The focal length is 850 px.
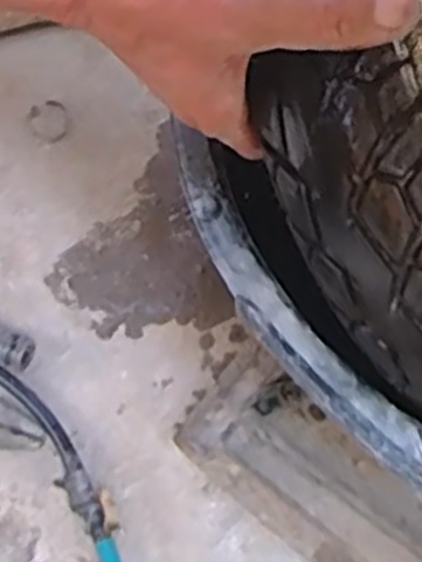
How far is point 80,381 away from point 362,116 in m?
0.306

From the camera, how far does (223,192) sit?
0.419 metres

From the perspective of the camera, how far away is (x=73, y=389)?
1.825 ft

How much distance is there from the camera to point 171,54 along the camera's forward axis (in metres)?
0.312

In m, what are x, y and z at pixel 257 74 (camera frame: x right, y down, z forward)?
(0.019, -0.083, 0.339)

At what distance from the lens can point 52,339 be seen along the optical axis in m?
0.573

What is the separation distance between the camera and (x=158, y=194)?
0.626 metres

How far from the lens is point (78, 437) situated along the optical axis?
0.543 metres

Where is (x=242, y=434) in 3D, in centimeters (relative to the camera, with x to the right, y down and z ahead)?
(1.8, 8.9, 51.2)

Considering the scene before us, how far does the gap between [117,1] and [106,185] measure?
33.6cm

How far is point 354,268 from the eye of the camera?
1.116ft

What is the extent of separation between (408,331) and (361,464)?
0.217 meters

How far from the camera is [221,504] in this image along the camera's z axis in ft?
1.734

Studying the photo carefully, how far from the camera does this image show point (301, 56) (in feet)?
1.059

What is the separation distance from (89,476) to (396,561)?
184mm

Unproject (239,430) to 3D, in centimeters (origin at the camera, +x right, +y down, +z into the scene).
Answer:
(1.6, 8.7, 51.3)

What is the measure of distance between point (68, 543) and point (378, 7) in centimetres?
36.4
